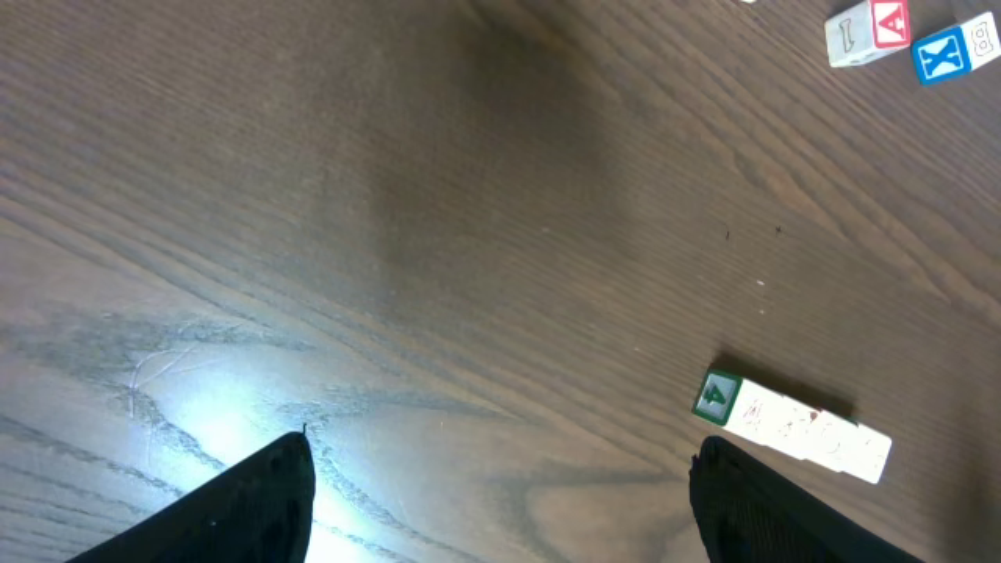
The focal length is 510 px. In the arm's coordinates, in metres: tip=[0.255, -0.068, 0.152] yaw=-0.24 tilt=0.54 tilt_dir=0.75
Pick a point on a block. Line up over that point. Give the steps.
Block: pixel (867, 30)
Where the gripper would land: (397, 346)
Error right in the picture ≈ 0.266 m
Error up in the picture ≈ 0.183 m
Picture right, in the arm's axes = (cos(yaw), sin(yaw)) = (cos(-0.24), sin(-0.24)) = (0.971, -0.238)
Picture up, in the arm's axes = (-sin(yaw), cos(yaw)) = (0.238, 0.971)
Move = error right · picture right + error up · picture up = 0.266 · (0.971, -0.238) + 0.183 · (0.238, 0.971) = (0.302, 0.114) m
Goal = tip + move = (0.255, -0.068) + (0.302, 0.114) = (0.557, 0.046) m
Length of the move = √(0.302² + 0.114²) = 0.323 m
Lined up already (within 0.02 m)? 0.323 ≥ 0.02, so no
